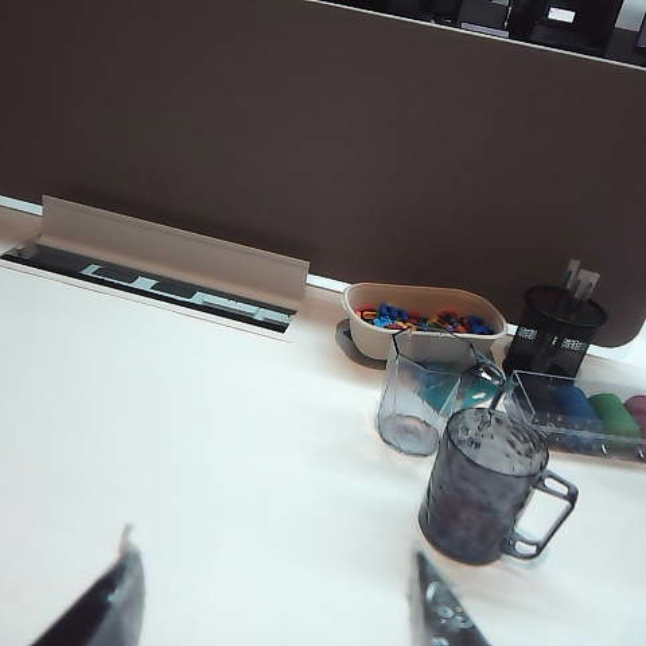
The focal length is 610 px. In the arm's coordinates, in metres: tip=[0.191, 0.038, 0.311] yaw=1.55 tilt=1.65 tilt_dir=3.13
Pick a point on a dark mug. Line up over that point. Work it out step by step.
Dark mug: at (483, 489)
Going straight down, the gripper lands: below the picture
Offset right in the picture ≈ 0.150 m
Offset up in the picture ≈ 0.271 m
Picture right, in the arm's axes = (cos(yaw), sin(yaw)) = (cos(1.55), sin(1.55)) = (0.021, 1.000)
Picture up, in the arm's axes = (-sin(yaw), cos(yaw)) = (-1.000, 0.021)
Move = offset right × picture right + offset up × picture up = 0.150 × (0.021, 1.000) + 0.271 × (-1.000, 0.021) = (-0.268, 0.156) m
Goal = tip + move = (0.191, 0.038) + (-0.268, 0.156) = (-0.077, 0.194) m
Distance to move = √((-0.268)² + 0.156²) = 0.310 m
Lined up before moving (within 0.02 m)? 0.310 ≥ 0.02, so no
